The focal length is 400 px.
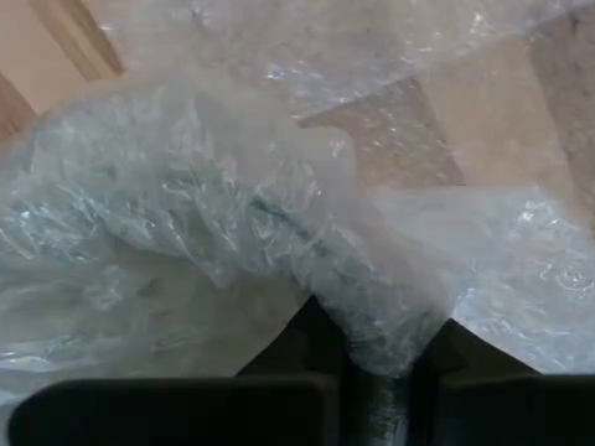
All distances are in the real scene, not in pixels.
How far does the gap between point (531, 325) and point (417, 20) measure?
0.458 ft

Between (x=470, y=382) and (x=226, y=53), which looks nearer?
(x=470, y=382)

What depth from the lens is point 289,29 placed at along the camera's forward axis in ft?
0.590

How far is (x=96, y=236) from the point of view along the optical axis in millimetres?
97

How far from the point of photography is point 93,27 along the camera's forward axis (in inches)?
7.62

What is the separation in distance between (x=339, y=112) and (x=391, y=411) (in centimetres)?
14.9

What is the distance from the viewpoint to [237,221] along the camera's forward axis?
3.39 inches

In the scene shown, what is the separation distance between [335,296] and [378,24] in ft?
0.453

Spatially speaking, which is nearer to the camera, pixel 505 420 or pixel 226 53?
pixel 505 420

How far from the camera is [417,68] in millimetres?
178

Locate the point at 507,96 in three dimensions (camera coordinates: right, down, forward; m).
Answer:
(0.096, -0.058, 0.177)

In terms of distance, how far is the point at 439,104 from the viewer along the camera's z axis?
184mm

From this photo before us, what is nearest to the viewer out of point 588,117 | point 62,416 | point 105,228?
point 62,416

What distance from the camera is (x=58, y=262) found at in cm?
10.0

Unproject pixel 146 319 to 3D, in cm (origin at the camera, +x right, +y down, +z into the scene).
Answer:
(-3.8, 2.4, 10.4)

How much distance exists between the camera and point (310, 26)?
0.584ft

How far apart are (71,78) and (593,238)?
0.913ft
